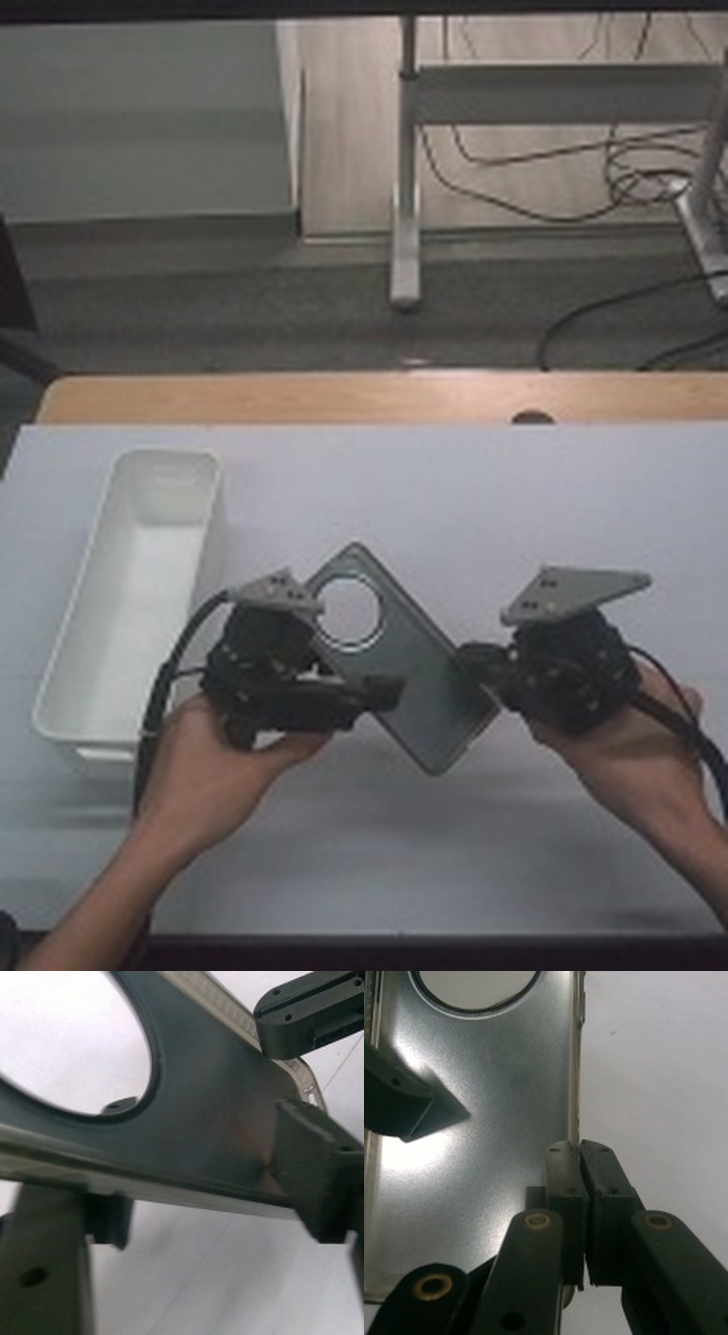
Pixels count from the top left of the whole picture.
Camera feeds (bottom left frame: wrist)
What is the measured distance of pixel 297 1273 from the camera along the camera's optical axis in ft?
0.68

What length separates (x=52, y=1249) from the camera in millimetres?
61

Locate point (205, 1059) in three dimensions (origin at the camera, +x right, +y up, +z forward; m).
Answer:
(0.008, 0.033, 0.115)

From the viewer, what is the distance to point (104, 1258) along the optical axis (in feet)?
0.56

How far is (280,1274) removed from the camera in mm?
201

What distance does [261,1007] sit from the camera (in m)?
0.13

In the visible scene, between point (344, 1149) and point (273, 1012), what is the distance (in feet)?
0.24

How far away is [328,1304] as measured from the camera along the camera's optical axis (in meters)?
0.20

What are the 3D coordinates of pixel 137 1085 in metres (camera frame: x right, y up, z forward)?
(-0.031, 0.046, 0.227)

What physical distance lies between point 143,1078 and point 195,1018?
116 millimetres

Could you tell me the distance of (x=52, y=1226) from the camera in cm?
6.7

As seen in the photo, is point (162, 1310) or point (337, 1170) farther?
point (162, 1310)

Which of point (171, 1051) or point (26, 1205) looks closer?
point (26, 1205)

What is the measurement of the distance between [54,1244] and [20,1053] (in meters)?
0.18

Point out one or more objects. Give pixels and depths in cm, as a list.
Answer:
- case (206, 1114): 10.3 cm

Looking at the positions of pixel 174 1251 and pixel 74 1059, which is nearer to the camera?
pixel 174 1251

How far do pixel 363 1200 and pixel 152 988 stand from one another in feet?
0.30

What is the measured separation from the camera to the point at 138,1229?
183 mm
